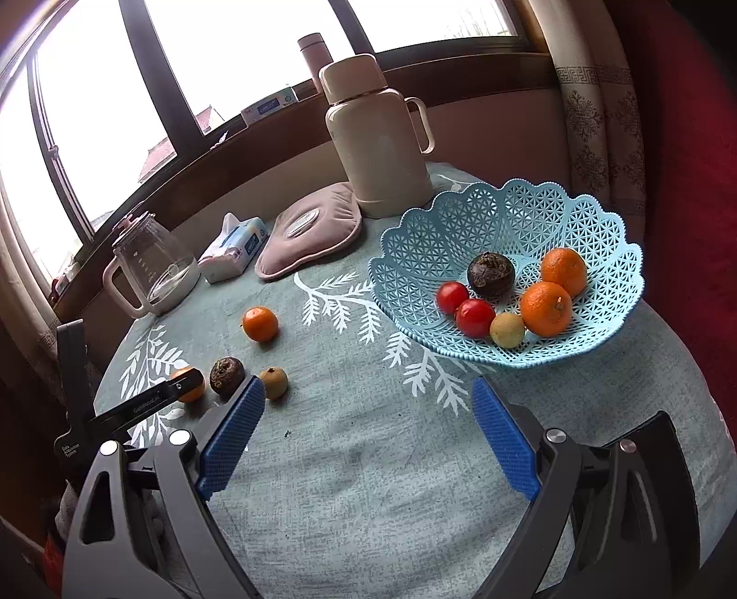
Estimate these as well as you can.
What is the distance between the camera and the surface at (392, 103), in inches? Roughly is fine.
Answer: 12 inches
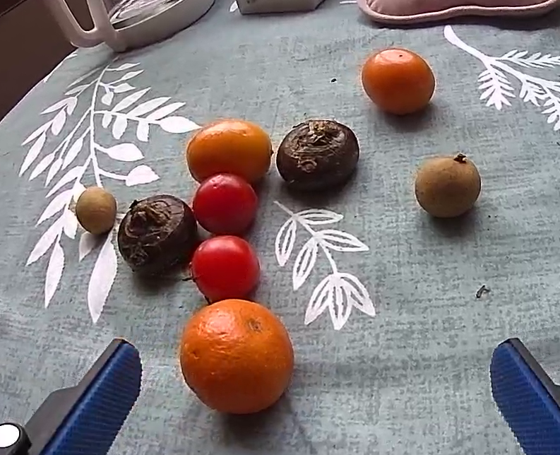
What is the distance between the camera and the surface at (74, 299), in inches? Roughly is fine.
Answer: 8 inches
